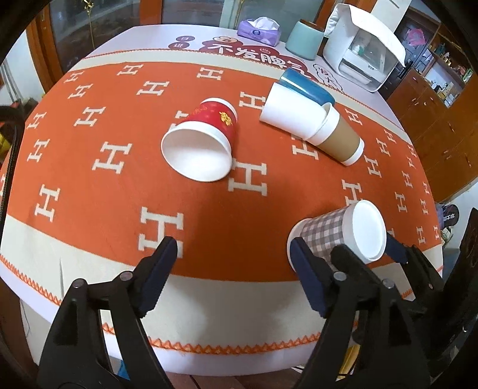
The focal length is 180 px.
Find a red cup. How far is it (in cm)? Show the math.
Location: (196, 147)
Edge pixels: (185, 117), (230, 169)
Size in the image = √((230 - 185)² + (169 - 117)²) = 69 px
Real size ≈ 6.7 cm
Depth = focal length × real size / size in the image = 180 × 6.7 / 69 = 17.5 cm
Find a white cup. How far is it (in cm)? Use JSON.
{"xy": [289, 111], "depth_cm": 23.0}
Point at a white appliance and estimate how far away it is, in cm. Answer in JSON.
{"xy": [357, 61], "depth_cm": 42.3}
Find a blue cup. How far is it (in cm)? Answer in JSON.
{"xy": [291, 79], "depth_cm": 26.1}
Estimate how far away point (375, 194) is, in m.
0.27
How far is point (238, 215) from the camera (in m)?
0.20
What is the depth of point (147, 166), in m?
0.20
